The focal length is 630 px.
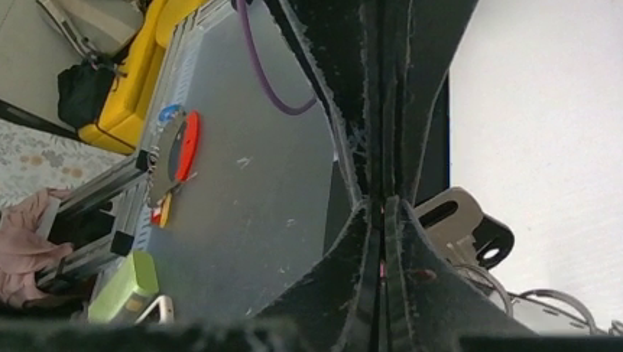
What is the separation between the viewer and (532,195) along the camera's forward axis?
408mm

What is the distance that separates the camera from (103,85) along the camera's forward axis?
8.862 feet

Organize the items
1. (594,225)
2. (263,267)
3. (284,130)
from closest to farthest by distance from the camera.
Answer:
(594,225) → (263,267) → (284,130)

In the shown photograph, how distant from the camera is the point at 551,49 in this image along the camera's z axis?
1.461 feet

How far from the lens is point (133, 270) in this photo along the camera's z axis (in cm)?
75.7

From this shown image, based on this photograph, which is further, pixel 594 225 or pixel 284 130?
pixel 284 130

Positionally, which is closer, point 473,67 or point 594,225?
point 594,225

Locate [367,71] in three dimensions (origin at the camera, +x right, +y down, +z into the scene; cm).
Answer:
(1.1, -2.0, 11.8)

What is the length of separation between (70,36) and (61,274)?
2141mm

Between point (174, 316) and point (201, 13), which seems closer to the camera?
point (174, 316)

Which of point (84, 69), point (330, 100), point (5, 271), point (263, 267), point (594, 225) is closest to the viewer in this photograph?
point (330, 100)

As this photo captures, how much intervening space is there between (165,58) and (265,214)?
0.536 meters

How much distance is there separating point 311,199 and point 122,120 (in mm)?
2086

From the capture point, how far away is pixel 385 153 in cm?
13.3

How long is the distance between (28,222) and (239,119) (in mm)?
464

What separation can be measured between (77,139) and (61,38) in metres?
0.489

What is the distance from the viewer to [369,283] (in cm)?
9.4

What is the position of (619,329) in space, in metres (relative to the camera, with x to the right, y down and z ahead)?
(0.168, 0.085, 0.327)

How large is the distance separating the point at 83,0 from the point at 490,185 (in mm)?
2787

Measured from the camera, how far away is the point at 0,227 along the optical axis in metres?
1.034

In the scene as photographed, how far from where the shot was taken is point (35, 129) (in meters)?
2.818

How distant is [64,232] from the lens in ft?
3.417

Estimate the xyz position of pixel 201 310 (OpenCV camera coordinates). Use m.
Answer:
(-0.109, 0.137, 0.664)
